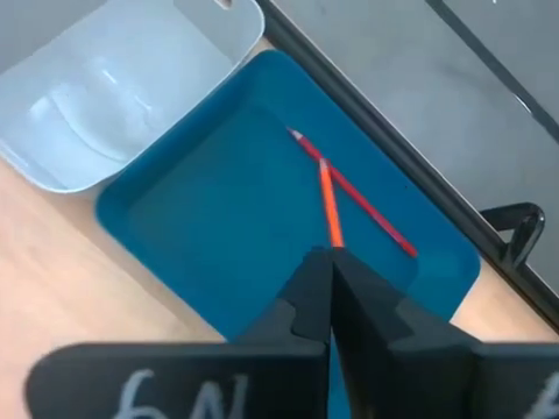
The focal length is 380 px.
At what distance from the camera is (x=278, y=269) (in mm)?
333

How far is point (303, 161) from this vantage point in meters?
0.355

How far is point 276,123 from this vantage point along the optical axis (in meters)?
0.354

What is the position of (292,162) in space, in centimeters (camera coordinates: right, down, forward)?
(1.3, -4.4, 35.2)

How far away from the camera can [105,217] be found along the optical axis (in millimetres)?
252

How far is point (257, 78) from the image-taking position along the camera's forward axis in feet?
1.034

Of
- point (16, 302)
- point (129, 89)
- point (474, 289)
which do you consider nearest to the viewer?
point (16, 302)

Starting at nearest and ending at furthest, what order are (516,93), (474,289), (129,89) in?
(129,89) < (474,289) < (516,93)

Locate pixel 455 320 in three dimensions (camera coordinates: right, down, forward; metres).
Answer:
(0.178, 0.112, 0.372)

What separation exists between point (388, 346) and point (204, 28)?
0.345 m

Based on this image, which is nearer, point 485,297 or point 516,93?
point 485,297

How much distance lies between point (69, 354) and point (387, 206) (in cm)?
33.7

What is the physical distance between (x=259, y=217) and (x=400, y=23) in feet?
4.563

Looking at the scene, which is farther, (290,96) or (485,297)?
(485,297)

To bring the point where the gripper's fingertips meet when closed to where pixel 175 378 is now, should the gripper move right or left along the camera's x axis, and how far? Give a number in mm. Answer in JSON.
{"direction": "left", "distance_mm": 24}

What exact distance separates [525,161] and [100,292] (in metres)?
1.658

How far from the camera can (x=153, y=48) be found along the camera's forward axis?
33.3 centimetres

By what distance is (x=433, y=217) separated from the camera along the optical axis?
12.32 inches

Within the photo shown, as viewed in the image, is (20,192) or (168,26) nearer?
(20,192)

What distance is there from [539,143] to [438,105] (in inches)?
19.84

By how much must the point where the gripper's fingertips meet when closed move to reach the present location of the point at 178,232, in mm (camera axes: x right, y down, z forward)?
(-98, 0, 207)

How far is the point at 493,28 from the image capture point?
1560mm

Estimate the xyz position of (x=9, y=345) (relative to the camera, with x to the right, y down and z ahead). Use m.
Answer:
(-0.192, 0.097, 0.273)

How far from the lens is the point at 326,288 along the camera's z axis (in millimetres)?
80

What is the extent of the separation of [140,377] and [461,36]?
1.794 meters

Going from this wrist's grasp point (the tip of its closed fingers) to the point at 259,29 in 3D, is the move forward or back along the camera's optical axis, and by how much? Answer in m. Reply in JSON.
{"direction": "forward", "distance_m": 0.170}

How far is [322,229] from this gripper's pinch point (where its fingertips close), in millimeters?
242
